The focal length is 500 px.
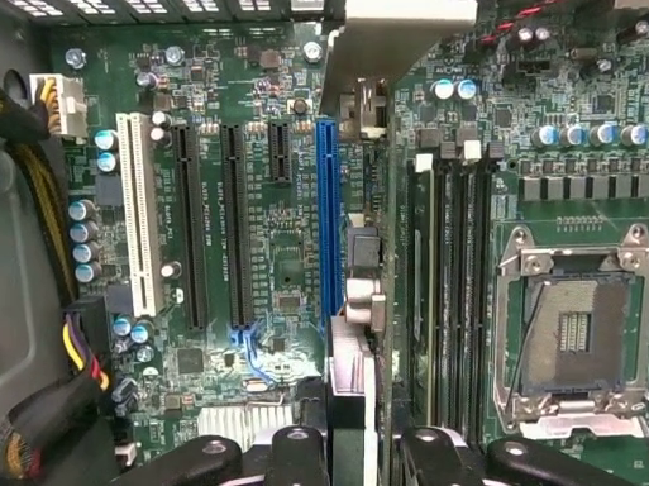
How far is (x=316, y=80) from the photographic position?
21.7 centimetres

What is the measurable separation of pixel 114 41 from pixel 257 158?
7.7 cm

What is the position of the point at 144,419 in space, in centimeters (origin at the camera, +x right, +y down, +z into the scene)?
(-8.6, 8.5, 23.6)

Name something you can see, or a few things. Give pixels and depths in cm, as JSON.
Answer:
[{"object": "empty CPU socket", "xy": [577, 328], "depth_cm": 23.7}, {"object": "gpu", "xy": [349, 385], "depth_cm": 12.6}]

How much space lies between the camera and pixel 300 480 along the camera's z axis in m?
0.090

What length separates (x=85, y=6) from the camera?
0.188m

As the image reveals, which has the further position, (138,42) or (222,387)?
(222,387)

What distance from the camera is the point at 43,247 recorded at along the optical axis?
0.694 feet

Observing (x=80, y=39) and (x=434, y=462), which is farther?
(x=80, y=39)

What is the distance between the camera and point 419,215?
8.29 inches

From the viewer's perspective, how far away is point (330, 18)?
0.212 metres

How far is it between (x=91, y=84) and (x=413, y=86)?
13.8cm

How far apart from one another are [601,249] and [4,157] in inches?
9.71

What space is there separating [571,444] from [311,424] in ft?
0.612

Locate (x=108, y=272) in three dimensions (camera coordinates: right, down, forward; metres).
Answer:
(-0.098, 0.013, 0.224)

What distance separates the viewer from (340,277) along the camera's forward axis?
0.735 ft

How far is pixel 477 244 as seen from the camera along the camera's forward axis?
22.6 cm

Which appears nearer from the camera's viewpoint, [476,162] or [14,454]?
[14,454]
